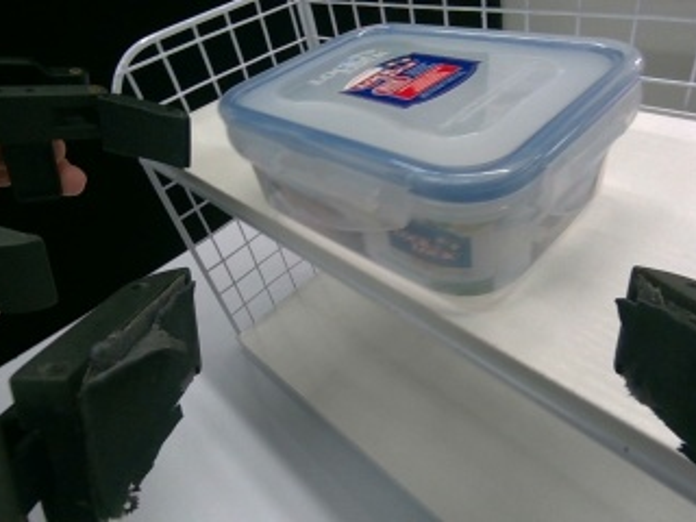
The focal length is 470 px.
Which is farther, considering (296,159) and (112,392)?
(296,159)

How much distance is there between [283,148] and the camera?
15.0 cm

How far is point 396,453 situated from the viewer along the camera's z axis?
1.009ft

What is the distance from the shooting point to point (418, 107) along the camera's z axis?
0.141 metres

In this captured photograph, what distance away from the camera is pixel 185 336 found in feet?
0.291

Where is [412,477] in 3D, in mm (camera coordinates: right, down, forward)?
(40, 135, 294)

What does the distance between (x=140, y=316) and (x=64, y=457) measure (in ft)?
0.072

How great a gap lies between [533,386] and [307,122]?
0.101 m

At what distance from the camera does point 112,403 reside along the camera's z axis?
6.7cm

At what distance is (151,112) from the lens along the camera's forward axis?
194 mm

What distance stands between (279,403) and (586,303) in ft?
0.938

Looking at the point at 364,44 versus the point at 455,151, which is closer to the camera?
the point at 455,151

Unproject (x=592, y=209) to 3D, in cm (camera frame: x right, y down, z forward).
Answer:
(8.8, -1.8, 16.5)

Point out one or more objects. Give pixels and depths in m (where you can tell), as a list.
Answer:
- box [429,140]: 0.126 m
- wire grid wall [255,270]

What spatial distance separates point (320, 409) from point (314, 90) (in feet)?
0.803

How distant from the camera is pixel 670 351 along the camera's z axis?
7.5cm

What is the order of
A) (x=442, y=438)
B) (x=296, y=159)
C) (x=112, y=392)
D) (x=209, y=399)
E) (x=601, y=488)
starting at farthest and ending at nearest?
(x=209, y=399)
(x=442, y=438)
(x=601, y=488)
(x=296, y=159)
(x=112, y=392)

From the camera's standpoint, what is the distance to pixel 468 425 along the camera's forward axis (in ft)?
1.020
